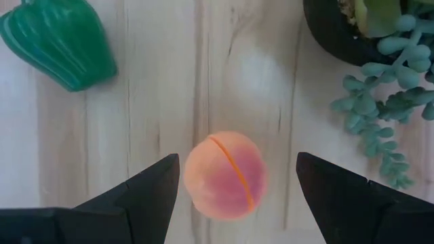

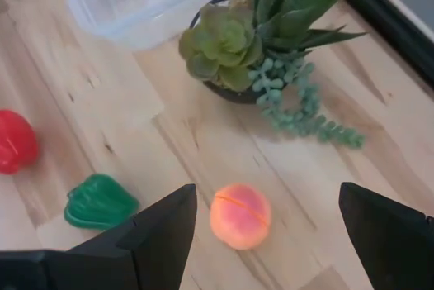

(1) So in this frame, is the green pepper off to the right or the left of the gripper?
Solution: left
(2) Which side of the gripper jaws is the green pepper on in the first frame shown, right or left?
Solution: left
